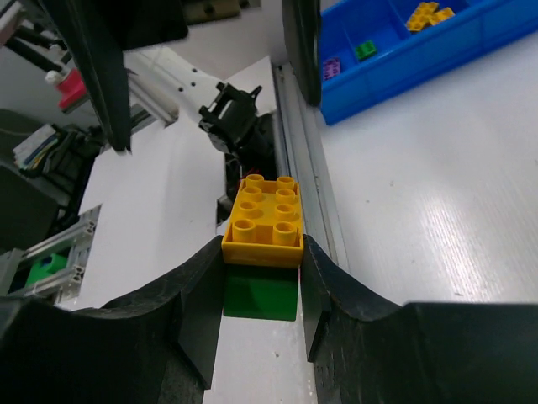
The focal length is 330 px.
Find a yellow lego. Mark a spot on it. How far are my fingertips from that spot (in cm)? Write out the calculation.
Where the fingertips would meet: at (263, 242), depth ≈ 14.9 cm
Yellow lego: at (264, 231), depth ≈ 13.4 cm
Forward = object depth − fingertip depth = 13.4 − 14.9 = -1.5 cm
Right of the fingertips ≈ 0.1 cm
Down from the fingertips ≈ -0.6 cm
Total distance = √(forward² + right² + down²) = √((-1.5)² + 0.1² + (-0.6)²) = 1.6 cm
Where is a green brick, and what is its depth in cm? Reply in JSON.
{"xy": [365, 50], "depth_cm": 57.8}
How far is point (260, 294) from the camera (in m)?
0.137
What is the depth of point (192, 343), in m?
0.085
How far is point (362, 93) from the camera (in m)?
0.515
